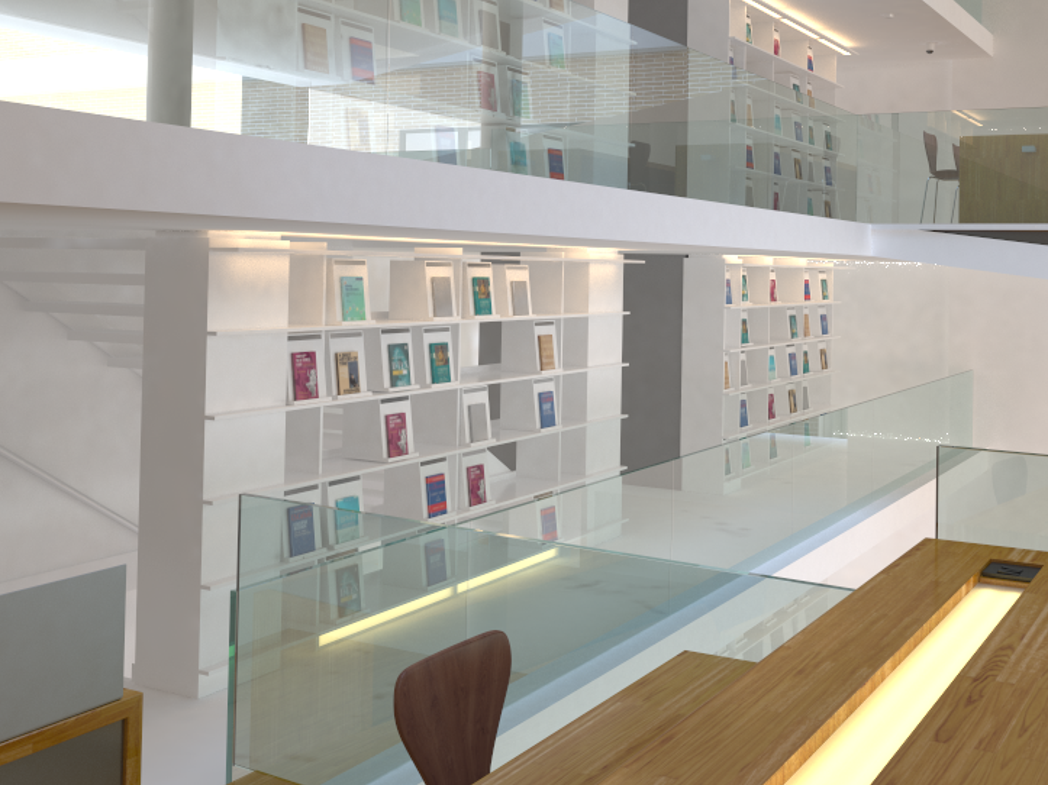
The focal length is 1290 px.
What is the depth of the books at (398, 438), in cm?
611.1
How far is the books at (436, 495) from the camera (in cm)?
640.6
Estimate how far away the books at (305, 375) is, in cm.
552.6
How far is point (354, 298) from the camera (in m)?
5.790
